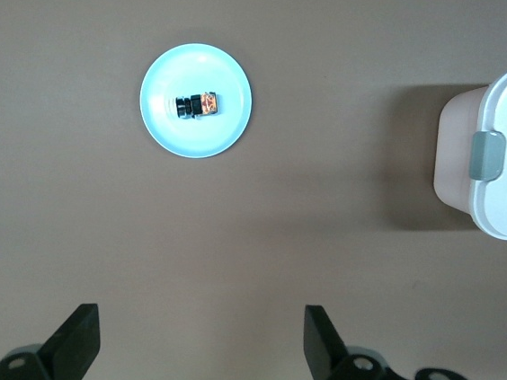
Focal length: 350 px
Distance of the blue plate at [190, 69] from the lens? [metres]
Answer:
0.583 metres
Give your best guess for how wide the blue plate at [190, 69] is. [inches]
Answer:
7.3 inches
